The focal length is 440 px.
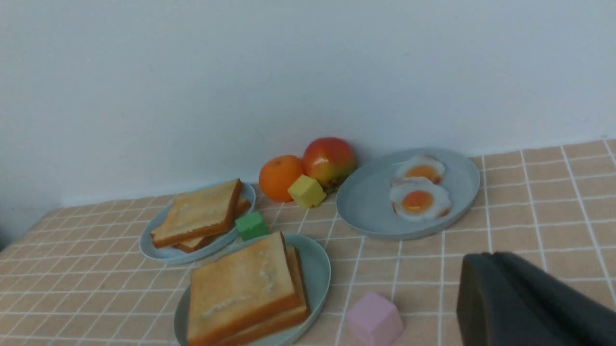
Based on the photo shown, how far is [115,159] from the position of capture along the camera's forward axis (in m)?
0.814

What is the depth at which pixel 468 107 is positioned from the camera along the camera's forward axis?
1.914ft

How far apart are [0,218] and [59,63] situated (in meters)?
0.547

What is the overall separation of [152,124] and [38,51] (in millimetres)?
211

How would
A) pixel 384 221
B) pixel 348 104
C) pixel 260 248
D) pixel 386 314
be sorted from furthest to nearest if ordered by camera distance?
pixel 348 104
pixel 384 221
pixel 260 248
pixel 386 314

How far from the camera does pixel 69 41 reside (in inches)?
26.88

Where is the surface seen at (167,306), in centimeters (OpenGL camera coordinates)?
(-18.8, -15.8, -55.0)

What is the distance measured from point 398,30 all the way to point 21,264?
74.5cm

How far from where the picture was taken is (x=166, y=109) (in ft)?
2.343

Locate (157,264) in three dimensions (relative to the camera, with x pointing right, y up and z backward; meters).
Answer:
(-0.234, -0.122, -0.639)

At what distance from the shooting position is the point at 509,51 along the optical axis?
1.736ft

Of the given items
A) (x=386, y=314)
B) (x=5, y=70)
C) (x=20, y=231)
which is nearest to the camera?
(x=386, y=314)

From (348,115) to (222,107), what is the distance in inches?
7.94

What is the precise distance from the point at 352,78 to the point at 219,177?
12.26 inches

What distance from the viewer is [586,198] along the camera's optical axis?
479 millimetres

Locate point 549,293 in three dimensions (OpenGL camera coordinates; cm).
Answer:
(4.6, -2.2, -8.6)

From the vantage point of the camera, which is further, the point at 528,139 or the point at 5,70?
the point at 5,70

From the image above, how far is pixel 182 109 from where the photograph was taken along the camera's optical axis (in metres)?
0.707

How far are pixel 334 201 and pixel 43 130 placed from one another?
581mm

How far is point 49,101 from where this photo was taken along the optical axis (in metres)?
0.770

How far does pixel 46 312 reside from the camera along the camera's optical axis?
24.58 inches

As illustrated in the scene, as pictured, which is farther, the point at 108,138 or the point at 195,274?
the point at 108,138

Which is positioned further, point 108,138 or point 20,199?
point 20,199
